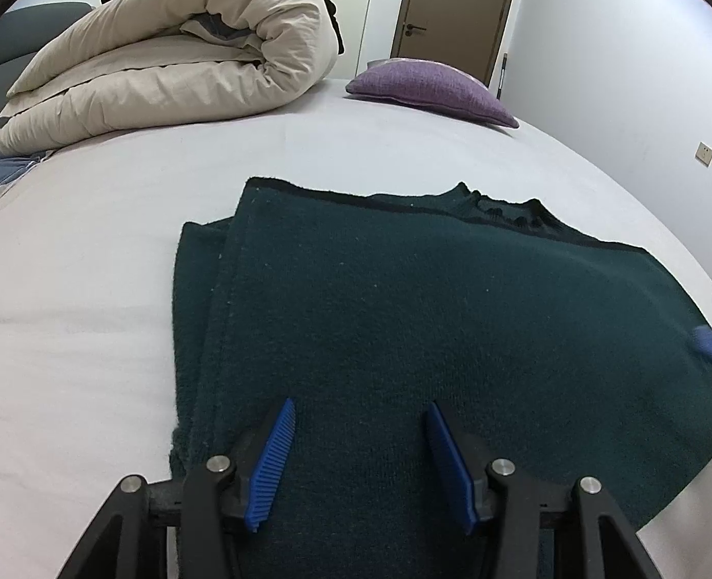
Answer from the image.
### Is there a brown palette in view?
No

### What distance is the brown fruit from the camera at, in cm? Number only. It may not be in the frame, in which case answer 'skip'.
skip

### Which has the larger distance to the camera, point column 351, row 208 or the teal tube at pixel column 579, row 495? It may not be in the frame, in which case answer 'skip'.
skip

### Check if point column 490, row 257 is closer to camera than the dark green knit sweater at pixel column 435, row 328. It may not be in the frame, in which case answer 'skip'.
No

